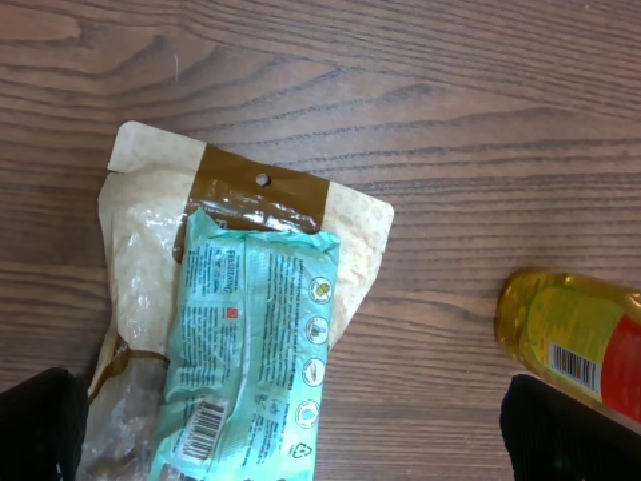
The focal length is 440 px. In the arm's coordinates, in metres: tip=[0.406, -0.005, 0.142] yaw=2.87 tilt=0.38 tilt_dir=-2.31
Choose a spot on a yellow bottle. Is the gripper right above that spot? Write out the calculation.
Yellow bottle: pixel (582, 328)
Where the gripper would land: (245, 286)
Offset right in the picture: about 0.173 m
Offset up in the picture: about -0.025 m
Picture right, in the arm's axes = (cos(yaw), sin(yaw)) = (cos(2.87), sin(2.87)) = (-0.963, 0.268)
Picture up, in the arm's axes = (-sin(yaw), cos(yaw)) = (-0.268, -0.963)
Move = offset right * picture right + offset up * picture up = 0.173 * (-0.963, 0.268) + (-0.025) * (-0.268, -0.963) = (-0.160, 0.070) m
New position = tip + move = (0.406, -0.005) + (-0.160, 0.070) = (0.246, 0.065) m
Length of the move = sqrt((-0.160)^2 + 0.070^2) = 0.175 m
Lined up (within 0.02 m)? 0.175 >= 0.02, so no
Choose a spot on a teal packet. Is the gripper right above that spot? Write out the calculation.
Teal packet: pixel (238, 425)
Where the gripper would land: (245, 286)
Offset right in the picture: about -0.003 m
Offset up in the picture: about -0.063 m
Picture right, in the arm's axes = (cos(yaw), sin(yaw)) = (cos(2.87), sin(2.87)) = (-0.963, 0.268)
Picture up, in the arm's axes = (-sin(yaw), cos(yaw)) = (-0.268, -0.963)
Move = offset right * picture right + offset up * picture up = -0.003 * (-0.963, 0.268) + (-0.063) * (-0.268, -0.963) = (0.020, 0.060) m
New position = tip + move = (0.406, -0.005) + (0.020, 0.060) = (0.426, 0.055) m
Length of the move = sqrt(0.020^2 + 0.060^2) = 0.063 m
Lined up (within 0.02 m)? 0.063 >= 0.02, so no
